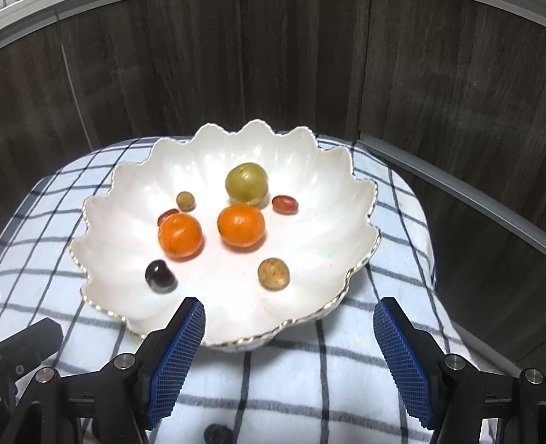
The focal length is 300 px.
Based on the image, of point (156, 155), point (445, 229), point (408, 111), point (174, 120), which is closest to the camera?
point (156, 155)

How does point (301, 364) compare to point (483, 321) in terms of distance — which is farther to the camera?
point (483, 321)

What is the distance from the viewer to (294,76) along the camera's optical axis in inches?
24.59

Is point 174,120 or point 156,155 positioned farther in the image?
point 174,120

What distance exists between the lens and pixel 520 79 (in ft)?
0.91

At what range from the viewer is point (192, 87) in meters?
0.68

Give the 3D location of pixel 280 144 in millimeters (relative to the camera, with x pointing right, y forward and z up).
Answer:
(8, 349, 92)

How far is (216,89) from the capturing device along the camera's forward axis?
0.73 metres

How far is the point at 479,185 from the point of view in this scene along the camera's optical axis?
0.42 m

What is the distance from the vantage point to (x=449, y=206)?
49.0 centimetres

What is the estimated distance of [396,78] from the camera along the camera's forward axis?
1.467ft

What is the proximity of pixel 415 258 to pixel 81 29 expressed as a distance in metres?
0.69

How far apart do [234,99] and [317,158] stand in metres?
0.57

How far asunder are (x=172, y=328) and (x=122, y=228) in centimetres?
24.0

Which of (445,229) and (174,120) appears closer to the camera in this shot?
(445,229)

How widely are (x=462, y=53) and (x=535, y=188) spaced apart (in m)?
0.24

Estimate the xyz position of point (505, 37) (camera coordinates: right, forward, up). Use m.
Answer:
(0.321, 0.262, 0.260)

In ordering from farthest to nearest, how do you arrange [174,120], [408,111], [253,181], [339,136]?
[174,120]
[339,136]
[408,111]
[253,181]

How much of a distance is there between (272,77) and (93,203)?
55.9cm

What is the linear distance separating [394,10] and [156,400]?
0.55 m

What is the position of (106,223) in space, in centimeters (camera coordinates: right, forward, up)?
(-17.4, 27.9, -0.2)

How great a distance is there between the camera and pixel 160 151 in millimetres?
343

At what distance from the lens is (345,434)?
0.17 metres
